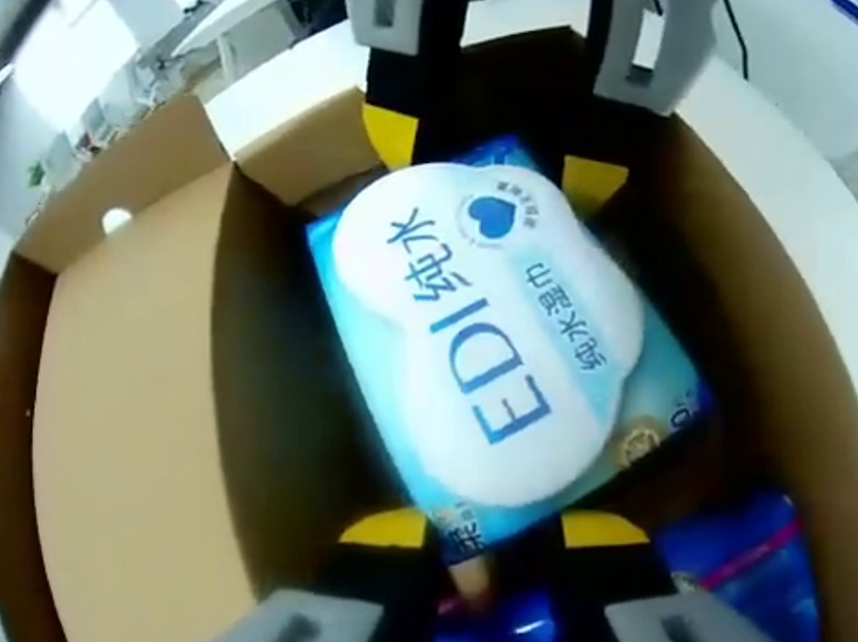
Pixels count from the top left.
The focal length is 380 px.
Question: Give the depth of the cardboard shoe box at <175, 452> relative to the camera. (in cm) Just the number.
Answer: 7.7

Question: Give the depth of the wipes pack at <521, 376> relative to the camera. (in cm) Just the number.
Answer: 9.8

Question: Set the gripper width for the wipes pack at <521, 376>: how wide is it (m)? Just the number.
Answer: 0.083

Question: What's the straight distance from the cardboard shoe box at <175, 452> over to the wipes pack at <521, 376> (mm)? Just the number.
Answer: 102

